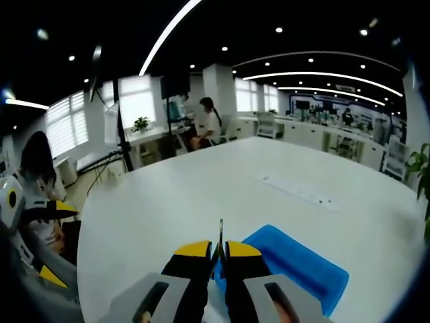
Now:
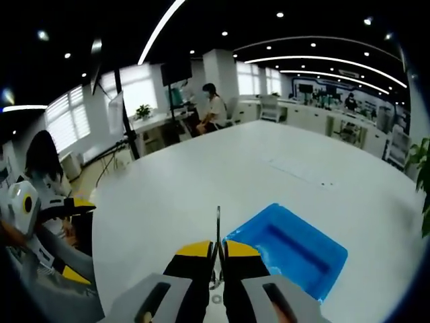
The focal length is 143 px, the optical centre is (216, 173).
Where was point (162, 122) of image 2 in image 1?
[159, 136]
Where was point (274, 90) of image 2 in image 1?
[271, 107]
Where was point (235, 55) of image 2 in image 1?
[234, 71]
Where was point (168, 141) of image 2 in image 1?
[164, 155]
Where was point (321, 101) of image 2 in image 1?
[318, 118]
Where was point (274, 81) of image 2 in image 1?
[271, 98]
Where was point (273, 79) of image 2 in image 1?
[271, 95]
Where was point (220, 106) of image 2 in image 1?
[215, 122]
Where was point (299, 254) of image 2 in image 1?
[294, 278]
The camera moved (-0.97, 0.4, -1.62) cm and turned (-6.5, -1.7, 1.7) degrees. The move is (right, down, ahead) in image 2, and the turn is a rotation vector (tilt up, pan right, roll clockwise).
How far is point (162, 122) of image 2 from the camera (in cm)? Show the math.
Match in image 1: (159, 136)
Lens distortion: too large to triangulate
Depth by eye ≈ 184.0 cm
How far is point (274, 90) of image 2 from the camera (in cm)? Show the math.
Match in image 1: (271, 107)
Lens distortion: too large to triangulate
Depth by eye ≈ 521.3 cm
